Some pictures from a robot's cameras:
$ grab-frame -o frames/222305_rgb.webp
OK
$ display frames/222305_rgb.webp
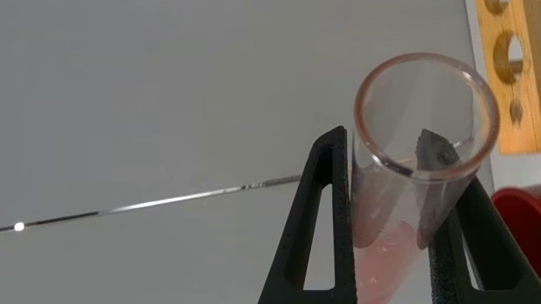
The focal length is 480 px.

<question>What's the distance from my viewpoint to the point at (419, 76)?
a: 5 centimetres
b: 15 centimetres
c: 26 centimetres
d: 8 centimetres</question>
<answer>d</answer>
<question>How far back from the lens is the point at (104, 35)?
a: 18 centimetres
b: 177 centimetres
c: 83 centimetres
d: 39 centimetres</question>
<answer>d</answer>
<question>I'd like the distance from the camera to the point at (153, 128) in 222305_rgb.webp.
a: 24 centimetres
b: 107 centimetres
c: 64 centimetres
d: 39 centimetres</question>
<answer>d</answer>
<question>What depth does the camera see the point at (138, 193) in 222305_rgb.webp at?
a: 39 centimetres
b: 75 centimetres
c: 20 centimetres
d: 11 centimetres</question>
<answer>a</answer>
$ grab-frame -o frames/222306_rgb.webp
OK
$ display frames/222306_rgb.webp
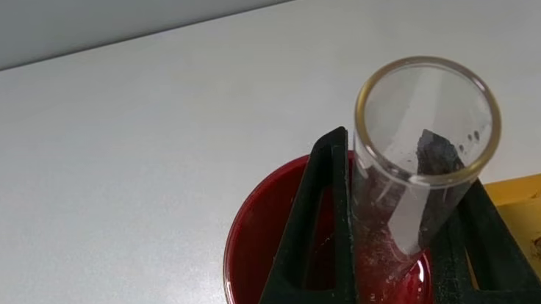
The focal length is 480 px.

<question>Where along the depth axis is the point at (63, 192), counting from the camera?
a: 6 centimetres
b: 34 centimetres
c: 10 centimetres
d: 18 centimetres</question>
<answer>b</answer>
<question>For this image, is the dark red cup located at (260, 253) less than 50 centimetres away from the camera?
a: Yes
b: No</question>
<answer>a</answer>
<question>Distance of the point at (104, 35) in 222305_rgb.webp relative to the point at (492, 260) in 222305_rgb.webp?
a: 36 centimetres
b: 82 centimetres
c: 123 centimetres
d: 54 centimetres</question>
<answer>a</answer>
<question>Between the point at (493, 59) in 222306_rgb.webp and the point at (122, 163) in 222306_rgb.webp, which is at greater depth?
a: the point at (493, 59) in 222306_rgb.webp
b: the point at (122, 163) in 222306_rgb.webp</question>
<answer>b</answer>
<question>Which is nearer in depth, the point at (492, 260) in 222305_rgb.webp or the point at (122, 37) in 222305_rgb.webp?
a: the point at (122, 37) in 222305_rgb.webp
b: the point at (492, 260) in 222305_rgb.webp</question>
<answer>b</answer>
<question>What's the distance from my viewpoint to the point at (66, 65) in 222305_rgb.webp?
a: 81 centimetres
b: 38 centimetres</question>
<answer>b</answer>
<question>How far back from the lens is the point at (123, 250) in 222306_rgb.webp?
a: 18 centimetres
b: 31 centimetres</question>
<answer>b</answer>
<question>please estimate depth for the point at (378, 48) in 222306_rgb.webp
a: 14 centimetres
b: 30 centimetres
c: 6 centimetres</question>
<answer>b</answer>
